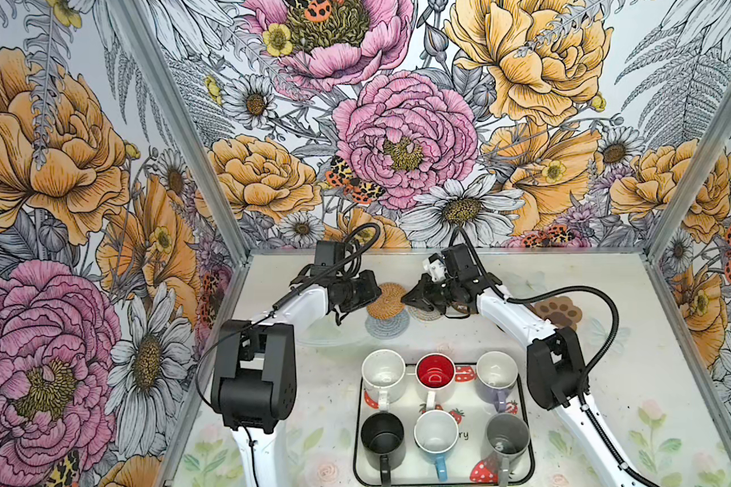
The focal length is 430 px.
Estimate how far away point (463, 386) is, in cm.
96.8
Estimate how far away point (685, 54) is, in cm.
89.0
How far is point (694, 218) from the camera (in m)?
1.113
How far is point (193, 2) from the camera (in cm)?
81.2
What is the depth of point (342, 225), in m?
1.225
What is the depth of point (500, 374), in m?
0.969
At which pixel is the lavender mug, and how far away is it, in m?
(496, 374), 0.969 m
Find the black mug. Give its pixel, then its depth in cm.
(382, 437), 87.5 cm
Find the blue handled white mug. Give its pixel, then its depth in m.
(436, 432), 0.859 m
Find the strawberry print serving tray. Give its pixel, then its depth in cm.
(462, 440), 89.2 cm
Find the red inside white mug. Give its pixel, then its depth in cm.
(435, 372), 96.5 cm
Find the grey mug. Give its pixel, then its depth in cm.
(508, 436), 85.1 cm
